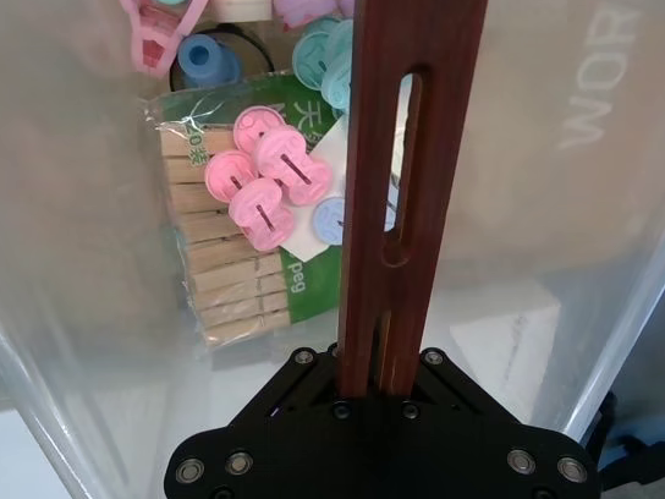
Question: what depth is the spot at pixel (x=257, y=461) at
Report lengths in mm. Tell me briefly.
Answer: Estimated at 110 mm.

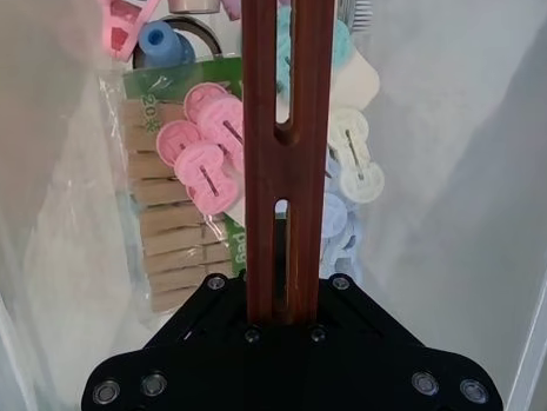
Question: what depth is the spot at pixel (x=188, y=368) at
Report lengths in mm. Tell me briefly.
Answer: Estimated at 116 mm.

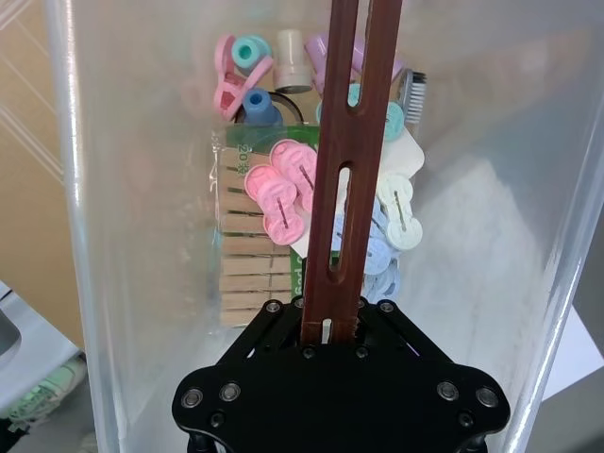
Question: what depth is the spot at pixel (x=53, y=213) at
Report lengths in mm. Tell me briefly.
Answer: Estimated at 386 mm.

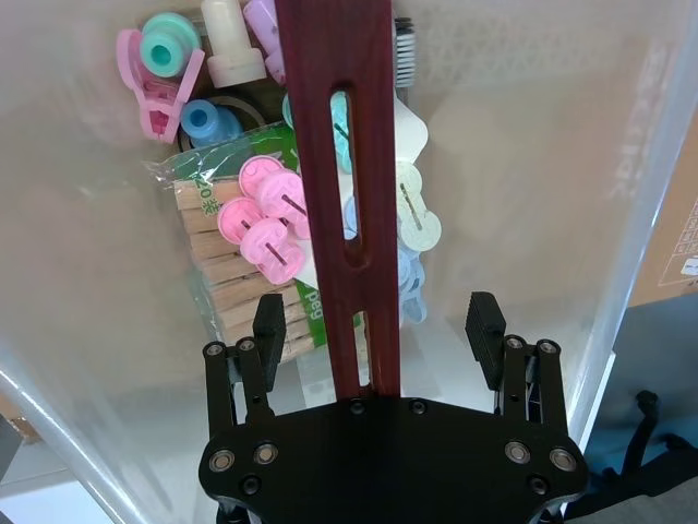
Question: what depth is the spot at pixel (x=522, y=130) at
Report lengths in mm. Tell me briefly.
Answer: Estimated at 279 mm.

